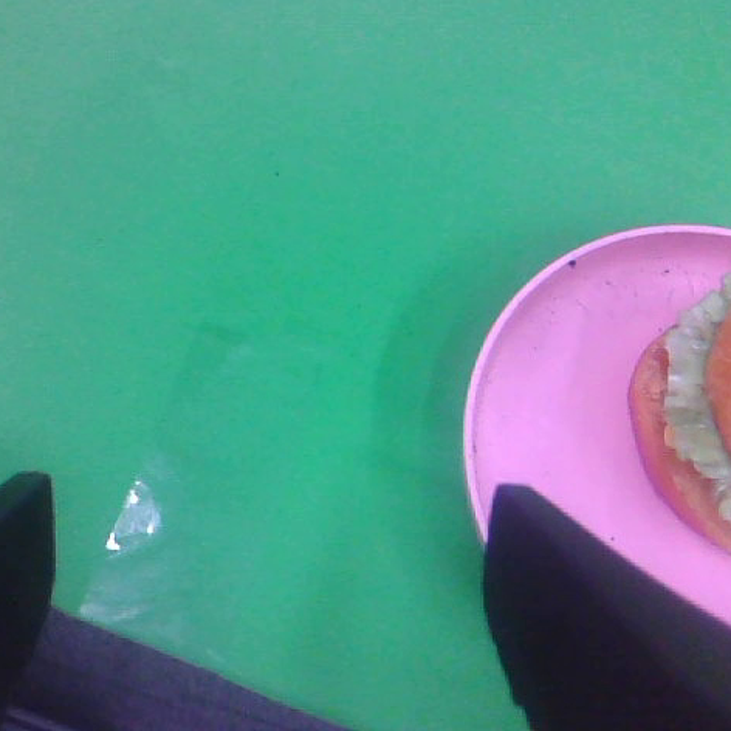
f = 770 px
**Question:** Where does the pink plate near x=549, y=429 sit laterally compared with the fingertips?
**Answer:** From here, 11.6 centimeters right.

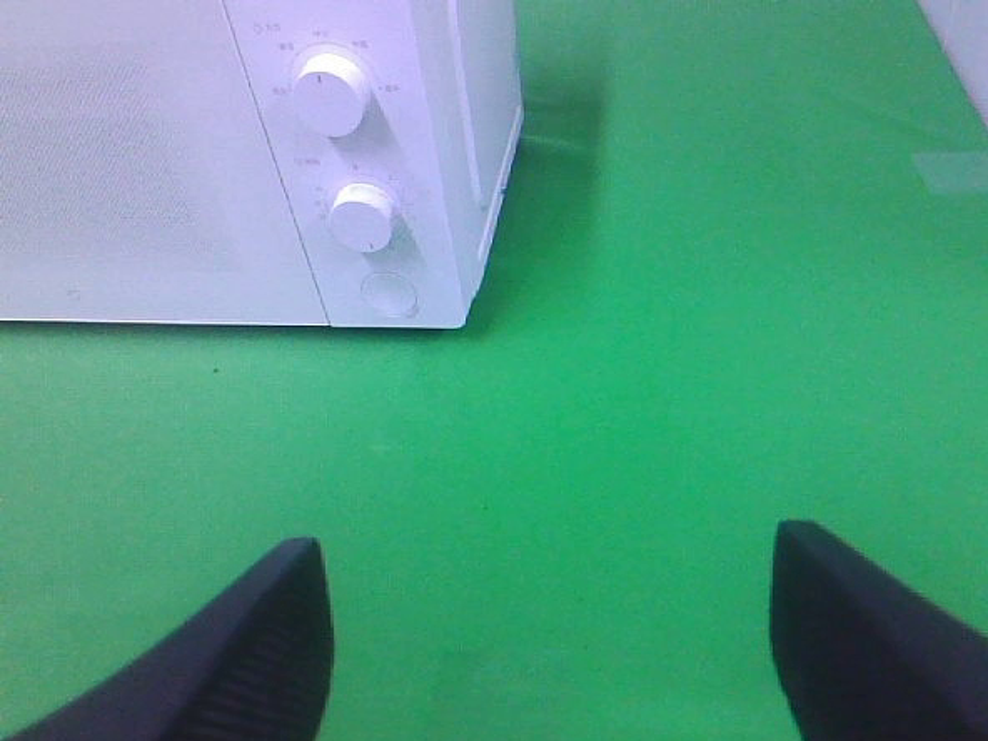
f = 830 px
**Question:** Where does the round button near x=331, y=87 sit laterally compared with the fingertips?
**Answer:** From here, 9.3 centimeters left.

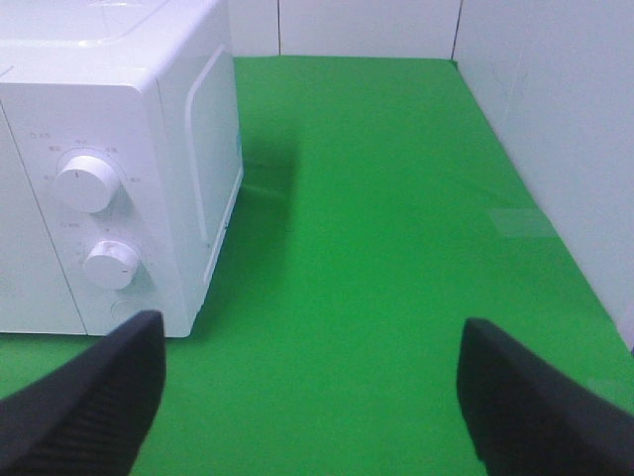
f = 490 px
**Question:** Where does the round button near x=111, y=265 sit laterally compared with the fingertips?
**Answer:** From here, 14.7 centimeters left.

